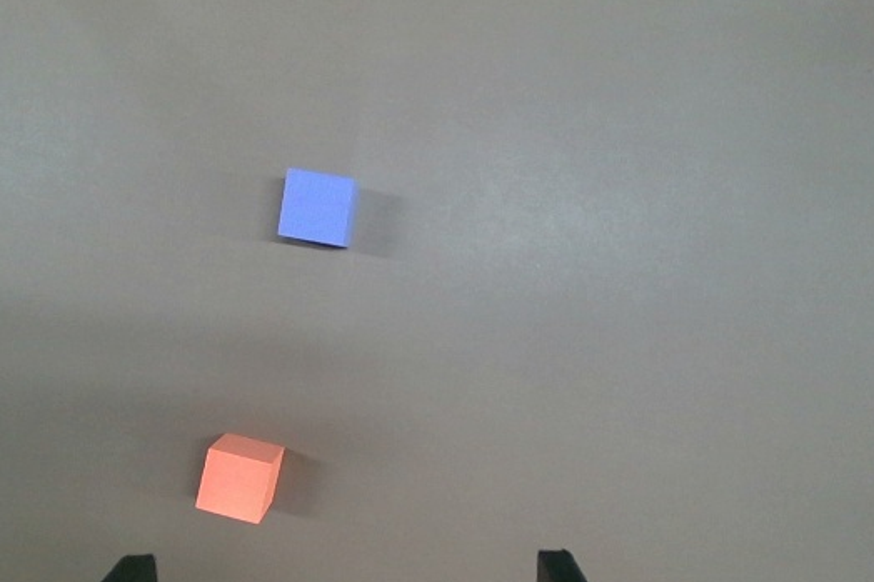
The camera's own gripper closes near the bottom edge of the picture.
Need the left-right offset of the blue block wrt the fingertips. (in cm) Roughly is fine. Left 5 cm.
